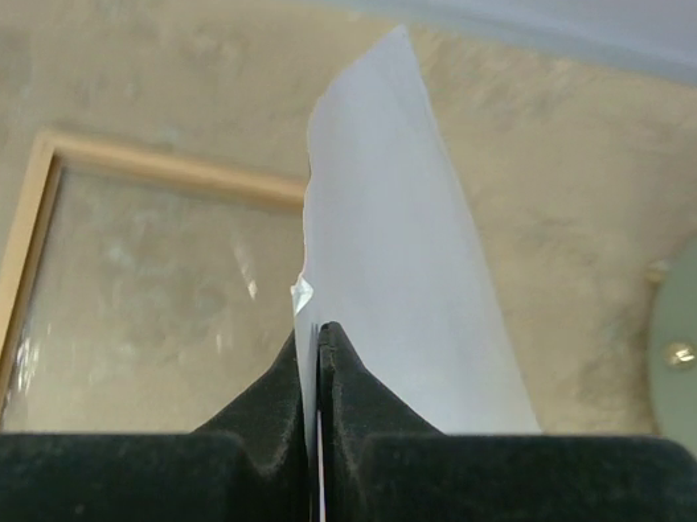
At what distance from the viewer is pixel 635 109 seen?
56.4 cm

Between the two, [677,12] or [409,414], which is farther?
[677,12]

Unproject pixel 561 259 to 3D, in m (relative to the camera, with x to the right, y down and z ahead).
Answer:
(0.187, -0.001, 0.515)

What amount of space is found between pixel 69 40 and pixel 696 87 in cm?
58.4

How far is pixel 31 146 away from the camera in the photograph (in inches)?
16.85

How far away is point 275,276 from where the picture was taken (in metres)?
0.452

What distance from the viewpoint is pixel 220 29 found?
0.480 metres

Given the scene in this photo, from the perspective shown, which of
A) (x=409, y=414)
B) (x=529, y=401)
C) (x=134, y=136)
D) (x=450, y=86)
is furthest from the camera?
(x=450, y=86)

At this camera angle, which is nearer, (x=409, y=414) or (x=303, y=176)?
(x=409, y=414)

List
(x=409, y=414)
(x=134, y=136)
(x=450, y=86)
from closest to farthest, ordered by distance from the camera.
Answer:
(x=409, y=414) < (x=134, y=136) < (x=450, y=86)

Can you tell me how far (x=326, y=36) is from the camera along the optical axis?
0.501m

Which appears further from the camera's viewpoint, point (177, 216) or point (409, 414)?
point (177, 216)

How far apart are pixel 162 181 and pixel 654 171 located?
450 mm

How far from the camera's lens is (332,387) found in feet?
0.318

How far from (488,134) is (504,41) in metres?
0.095

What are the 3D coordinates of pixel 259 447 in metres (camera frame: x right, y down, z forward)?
(-0.011, 0.023, 0.071)

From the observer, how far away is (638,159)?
554mm

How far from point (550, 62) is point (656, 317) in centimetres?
25.2

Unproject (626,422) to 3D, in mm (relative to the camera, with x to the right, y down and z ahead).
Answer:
(239, 139, 499)

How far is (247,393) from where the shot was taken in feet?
0.309

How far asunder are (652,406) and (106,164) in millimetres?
499

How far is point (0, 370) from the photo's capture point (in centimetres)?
39.4

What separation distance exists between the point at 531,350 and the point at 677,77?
324mm
